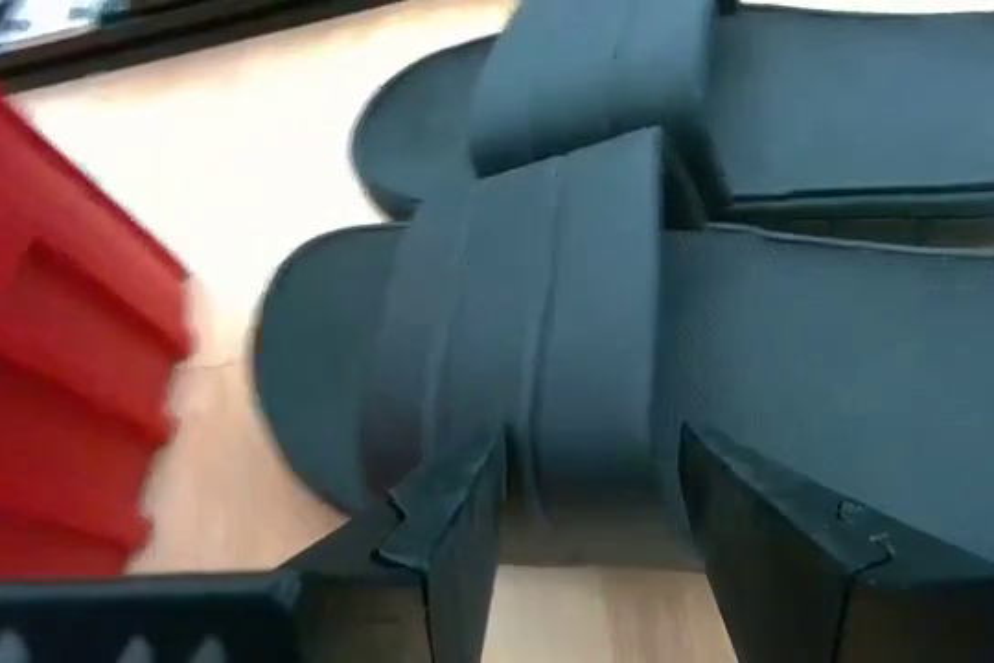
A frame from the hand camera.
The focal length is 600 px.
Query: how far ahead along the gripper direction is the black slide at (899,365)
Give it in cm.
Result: 3.2 centimetres forward.
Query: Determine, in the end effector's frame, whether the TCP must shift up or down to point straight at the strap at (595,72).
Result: Move the gripper up.
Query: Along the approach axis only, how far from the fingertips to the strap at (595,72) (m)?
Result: Around 0.073 metres to go.
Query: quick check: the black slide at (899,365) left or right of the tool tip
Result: I'm going with right.
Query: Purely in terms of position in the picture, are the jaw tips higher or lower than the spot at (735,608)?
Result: In the picture, the jaw tips appear higher than the spot at (735,608).
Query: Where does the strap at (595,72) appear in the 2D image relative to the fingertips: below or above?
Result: In the 2D image, the strap at (595,72) is above the fingertips.
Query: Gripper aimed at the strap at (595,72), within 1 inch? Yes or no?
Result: no
